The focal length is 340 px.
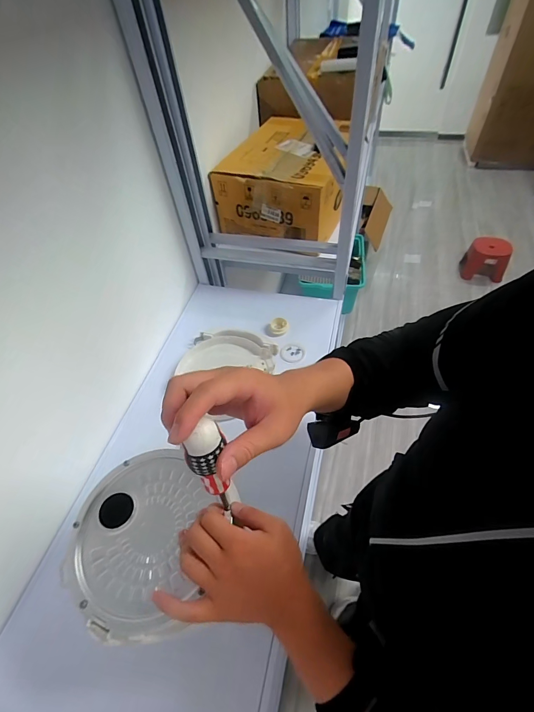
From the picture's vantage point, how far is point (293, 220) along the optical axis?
0.965 m

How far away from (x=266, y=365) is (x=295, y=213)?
1.529ft

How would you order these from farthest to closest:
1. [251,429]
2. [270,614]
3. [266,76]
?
[266,76], [270,614], [251,429]

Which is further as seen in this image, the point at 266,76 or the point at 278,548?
the point at 266,76

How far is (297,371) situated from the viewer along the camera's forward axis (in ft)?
1.207

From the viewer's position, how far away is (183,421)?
243mm

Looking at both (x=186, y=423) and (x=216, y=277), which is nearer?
(x=186, y=423)

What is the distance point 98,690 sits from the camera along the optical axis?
18.77 inches

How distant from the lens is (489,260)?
7.184 ft

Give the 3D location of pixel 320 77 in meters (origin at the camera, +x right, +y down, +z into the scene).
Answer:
(0.205, -1.073, 1.300)

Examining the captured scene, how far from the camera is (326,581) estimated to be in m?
1.446

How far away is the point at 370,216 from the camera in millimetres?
2586

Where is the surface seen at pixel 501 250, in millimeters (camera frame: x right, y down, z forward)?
(1484, -670, 2135)

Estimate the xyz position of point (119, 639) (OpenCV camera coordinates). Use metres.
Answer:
(-0.150, 0.287, 0.342)

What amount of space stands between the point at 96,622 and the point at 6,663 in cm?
29.2

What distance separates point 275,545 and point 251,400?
0.582ft

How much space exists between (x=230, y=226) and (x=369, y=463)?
1147mm

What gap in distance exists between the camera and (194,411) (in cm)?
24.6

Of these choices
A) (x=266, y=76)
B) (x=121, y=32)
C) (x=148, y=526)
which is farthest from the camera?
(x=266, y=76)

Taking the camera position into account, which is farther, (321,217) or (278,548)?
(321,217)

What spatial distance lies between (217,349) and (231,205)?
1.651ft

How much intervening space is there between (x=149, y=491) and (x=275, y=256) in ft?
2.215

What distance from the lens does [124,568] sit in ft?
1.231
